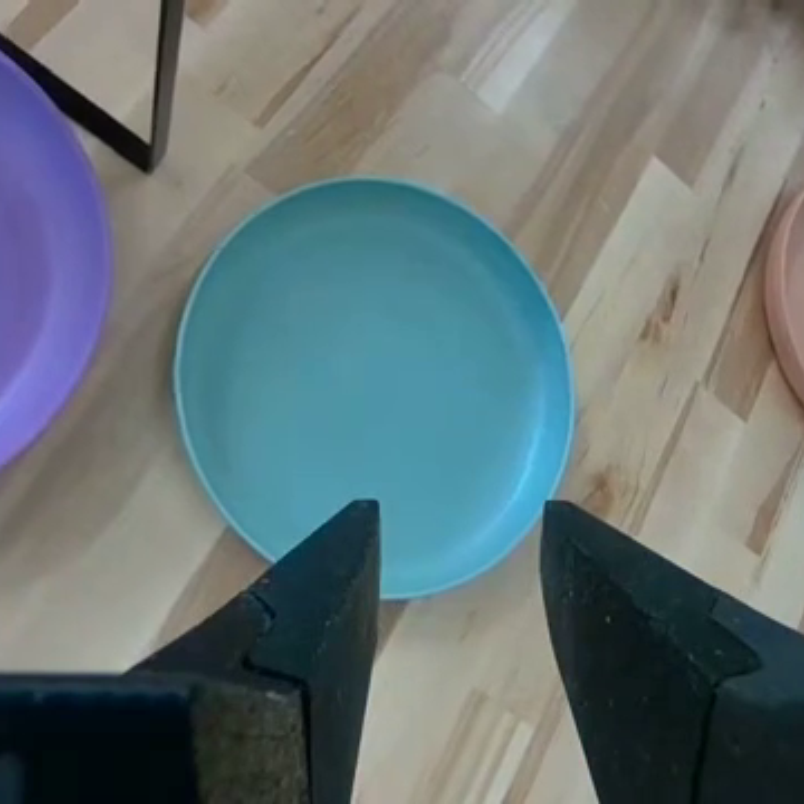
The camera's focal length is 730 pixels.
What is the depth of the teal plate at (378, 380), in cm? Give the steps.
Actual size ~ 18.7 cm
Edge pixels: (184, 319), (568, 447)
Size in pixels = sqrt((568 - 184)**2 + (447 - 319)**2) = 405 px
Distance from the camera = focal length * actual size / size in pixels = 730 * 18.7 / 405 = 33.7 cm
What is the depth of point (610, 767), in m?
0.081
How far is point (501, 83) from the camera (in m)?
0.389
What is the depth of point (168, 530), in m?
0.291
